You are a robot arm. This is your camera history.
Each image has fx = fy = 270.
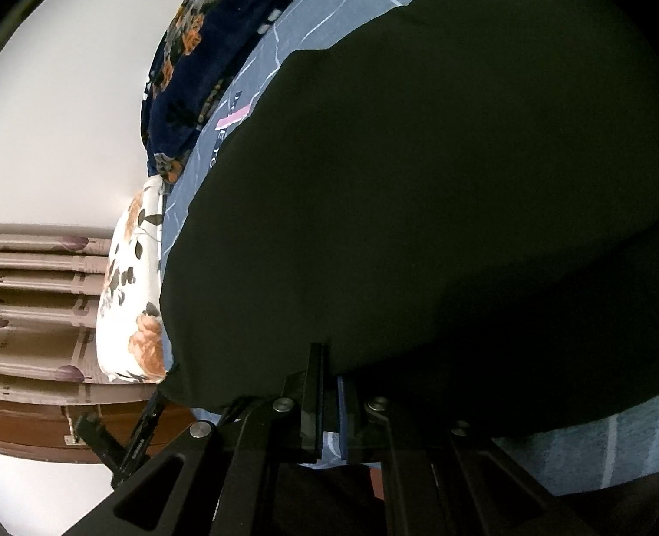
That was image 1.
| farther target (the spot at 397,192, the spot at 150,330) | spot at 150,330 |
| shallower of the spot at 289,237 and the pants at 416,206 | pants at 416,206 |
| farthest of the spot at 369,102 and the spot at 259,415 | spot at 369,102 |
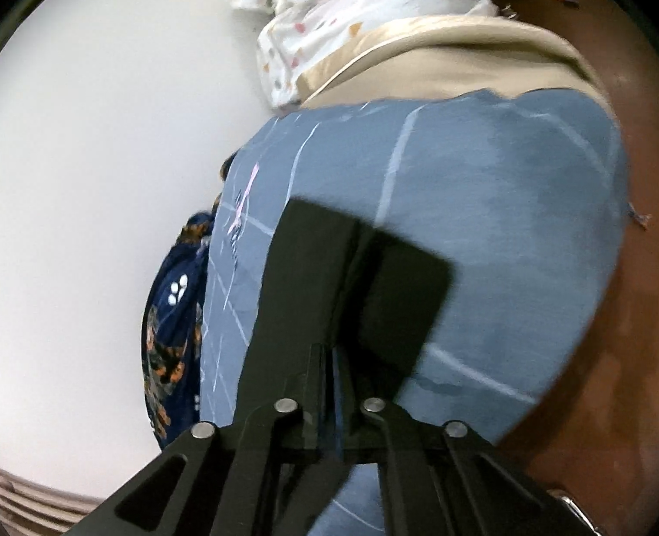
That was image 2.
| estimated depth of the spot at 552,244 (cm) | 6.7 |
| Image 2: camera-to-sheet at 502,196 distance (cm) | 8.5 |
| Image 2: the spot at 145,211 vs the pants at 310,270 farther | spot at 145,211 |
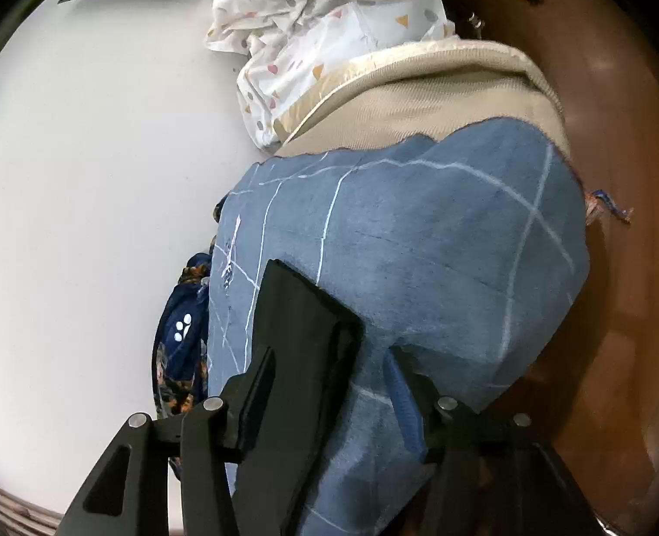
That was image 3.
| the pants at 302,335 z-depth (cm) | 16.2 |
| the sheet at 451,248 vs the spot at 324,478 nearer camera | sheet at 451,248 |
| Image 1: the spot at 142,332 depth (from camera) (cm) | 56.1 |
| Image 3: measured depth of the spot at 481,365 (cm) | 10.2 |
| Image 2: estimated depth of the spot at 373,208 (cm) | 14.2 |
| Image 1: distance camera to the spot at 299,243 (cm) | 14.2 |
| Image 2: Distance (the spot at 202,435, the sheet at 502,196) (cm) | 13.1 |
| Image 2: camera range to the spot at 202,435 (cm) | 6.0 |
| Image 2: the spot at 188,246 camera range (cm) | 61.4 |
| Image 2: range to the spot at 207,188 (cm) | 63.9 |
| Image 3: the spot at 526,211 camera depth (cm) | 10.1 |
